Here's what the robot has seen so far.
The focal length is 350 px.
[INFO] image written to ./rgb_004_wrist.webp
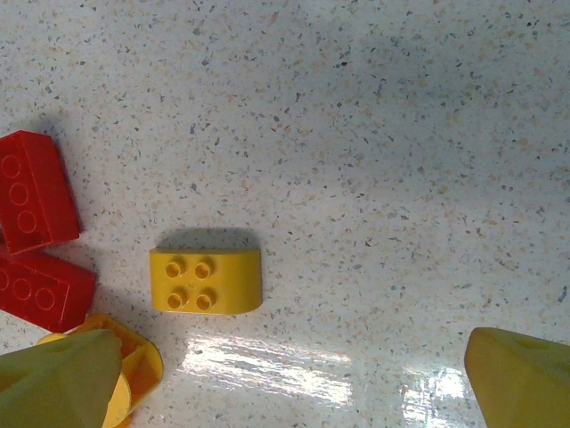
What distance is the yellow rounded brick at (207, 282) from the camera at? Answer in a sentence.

That's 17.7 cm.

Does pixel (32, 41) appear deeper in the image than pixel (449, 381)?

yes

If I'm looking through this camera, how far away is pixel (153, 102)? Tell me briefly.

About 19.6 cm from the camera.

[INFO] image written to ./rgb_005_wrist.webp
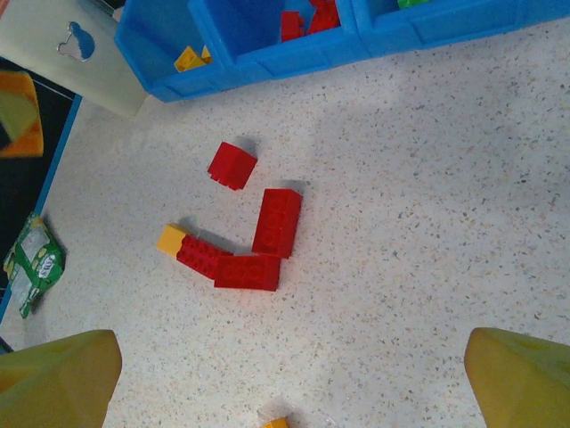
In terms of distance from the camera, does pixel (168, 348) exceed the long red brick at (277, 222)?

yes

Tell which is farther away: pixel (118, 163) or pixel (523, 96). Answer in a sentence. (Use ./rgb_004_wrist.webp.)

Pixel (118, 163), it's more distant.

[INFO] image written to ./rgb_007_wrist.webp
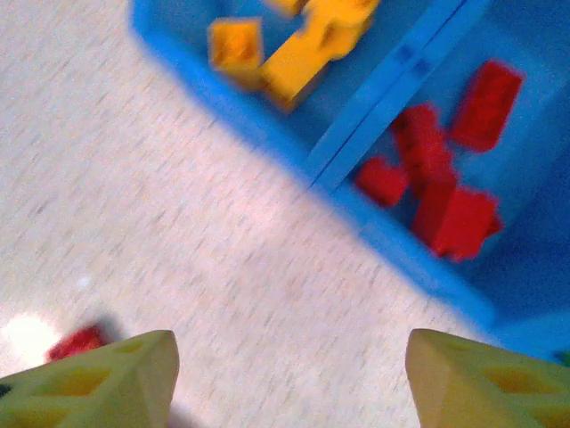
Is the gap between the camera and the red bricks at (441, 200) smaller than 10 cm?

no

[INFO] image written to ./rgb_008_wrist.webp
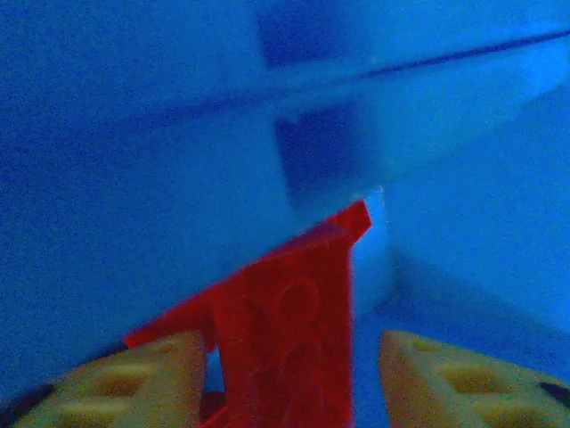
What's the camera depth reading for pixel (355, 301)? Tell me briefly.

21.2 cm from the camera.

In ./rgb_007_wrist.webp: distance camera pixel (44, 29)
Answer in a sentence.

Its depth is about 27.1 cm.

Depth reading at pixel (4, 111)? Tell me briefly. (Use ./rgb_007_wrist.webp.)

Approximately 26.3 cm.

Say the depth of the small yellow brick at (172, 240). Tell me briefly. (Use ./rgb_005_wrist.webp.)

About 39.8 cm from the camera.

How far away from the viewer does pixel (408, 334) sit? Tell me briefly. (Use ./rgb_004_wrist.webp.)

17.7 cm.

